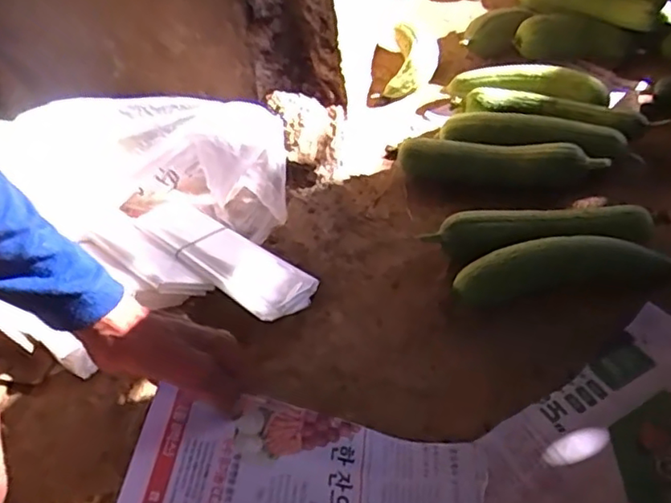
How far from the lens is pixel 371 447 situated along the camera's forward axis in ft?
1.629

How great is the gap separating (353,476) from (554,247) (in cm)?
29.1

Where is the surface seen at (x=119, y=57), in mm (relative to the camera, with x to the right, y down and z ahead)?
(-274, -247, 802)

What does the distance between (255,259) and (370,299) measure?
0.136 metres

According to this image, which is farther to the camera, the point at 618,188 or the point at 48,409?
the point at 618,188

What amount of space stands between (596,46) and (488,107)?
0.805 ft

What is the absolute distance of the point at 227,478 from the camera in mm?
444

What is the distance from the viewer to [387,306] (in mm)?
611

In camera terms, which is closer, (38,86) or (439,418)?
(439,418)

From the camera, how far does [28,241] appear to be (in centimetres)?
40.0

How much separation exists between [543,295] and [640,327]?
95mm

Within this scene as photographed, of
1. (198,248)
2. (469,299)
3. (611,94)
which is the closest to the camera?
(469,299)

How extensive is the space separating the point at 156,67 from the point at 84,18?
9.5 centimetres

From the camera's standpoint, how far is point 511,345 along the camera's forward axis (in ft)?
1.797

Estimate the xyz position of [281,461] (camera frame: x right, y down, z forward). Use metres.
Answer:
(-0.041, 0.161, 0.463)

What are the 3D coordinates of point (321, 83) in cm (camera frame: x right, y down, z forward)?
(-1.7, -20.7, 76.3)

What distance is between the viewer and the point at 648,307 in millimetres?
565

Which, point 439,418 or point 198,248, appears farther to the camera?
point 198,248

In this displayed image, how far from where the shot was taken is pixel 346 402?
1.811 feet

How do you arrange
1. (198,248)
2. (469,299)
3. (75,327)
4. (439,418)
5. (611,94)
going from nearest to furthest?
(75,327), (439,418), (469,299), (198,248), (611,94)

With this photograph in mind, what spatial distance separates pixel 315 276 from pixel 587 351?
28.6 cm

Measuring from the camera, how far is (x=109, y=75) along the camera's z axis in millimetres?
822

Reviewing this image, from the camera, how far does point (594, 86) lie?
0.782 metres
